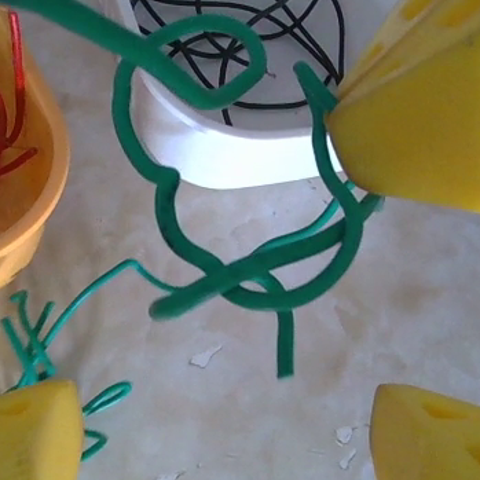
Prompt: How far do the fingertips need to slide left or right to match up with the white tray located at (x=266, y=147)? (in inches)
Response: Right by 0.7in.

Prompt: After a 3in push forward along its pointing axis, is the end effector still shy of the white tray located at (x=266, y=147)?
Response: Yes.

